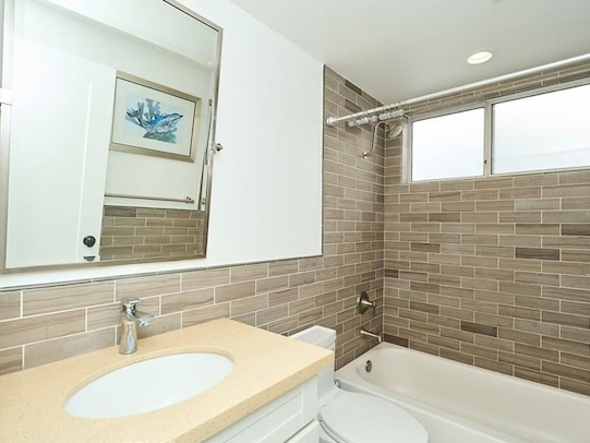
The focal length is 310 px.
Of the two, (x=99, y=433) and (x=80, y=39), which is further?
(x=80, y=39)

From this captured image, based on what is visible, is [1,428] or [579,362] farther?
[579,362]

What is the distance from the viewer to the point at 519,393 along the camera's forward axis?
193 centimetres

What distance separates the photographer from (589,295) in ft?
5.86

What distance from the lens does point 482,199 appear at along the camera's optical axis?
2.17 metres

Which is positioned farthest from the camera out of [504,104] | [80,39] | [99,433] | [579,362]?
[504,104]

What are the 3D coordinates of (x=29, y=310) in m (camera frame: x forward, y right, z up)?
(0.96, -0.78, -0.26)

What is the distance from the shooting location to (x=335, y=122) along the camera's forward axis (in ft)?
6.71

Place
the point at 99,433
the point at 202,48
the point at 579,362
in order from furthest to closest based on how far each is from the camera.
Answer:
the point at 579,362 > the point at 202,48 > the point at 99,433

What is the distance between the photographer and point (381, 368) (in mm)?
2385

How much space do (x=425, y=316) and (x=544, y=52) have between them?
1910 mm

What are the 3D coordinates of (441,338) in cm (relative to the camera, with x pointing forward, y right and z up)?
(234, 112, -90)

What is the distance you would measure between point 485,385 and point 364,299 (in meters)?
0.97

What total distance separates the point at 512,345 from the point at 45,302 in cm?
254

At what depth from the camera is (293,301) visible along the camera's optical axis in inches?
71.5

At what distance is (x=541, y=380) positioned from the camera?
76.3 inches

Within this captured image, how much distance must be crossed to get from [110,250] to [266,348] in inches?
25.3

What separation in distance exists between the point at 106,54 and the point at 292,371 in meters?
1.21

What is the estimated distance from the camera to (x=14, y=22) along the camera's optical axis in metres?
0.93

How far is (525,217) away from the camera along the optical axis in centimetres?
200

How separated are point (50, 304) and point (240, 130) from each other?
1006 mm

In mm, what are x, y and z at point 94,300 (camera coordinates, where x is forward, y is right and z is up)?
(1080, -670, -266)

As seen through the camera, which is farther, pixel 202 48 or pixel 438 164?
pixel 438 164
